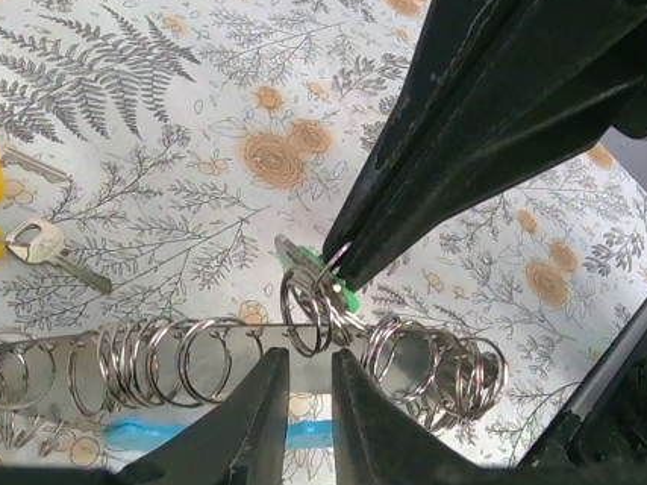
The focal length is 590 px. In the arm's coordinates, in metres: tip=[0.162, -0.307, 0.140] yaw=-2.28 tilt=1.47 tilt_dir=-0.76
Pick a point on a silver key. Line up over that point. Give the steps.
Silver key: pixel (47, 249)
Spot straight below the gripper: (295, 371)
Offset right in the picture ≈ -0.073 m
Offset up in the picture ≈ 0.102 m
Picture right, in the arm's axes = (cos(yaw), sin(yaw)) = (cos(-2.28), sin(-2.28)) = (-0.651, -0.759)
Picture up, in the arm's axes = (-sin(yaw), cos(yaw)) = (0.759, -0.651)
Move = offset right × picture right + offset up × picture up = -0.073 × (-0.651, -0.759) + 0.102 × (0.759, -0.651) = (0.125, -0.011) m
New position = tip + move = (0.162, -0.307) + (0.125, -0.011) = (0.287, -0.318) m
Distance to move = √(0.125² + (-0.011)²) = 0.125 m
Lined up before the move (within 0.02 m)? 0.125 ≥ 0.02, so no
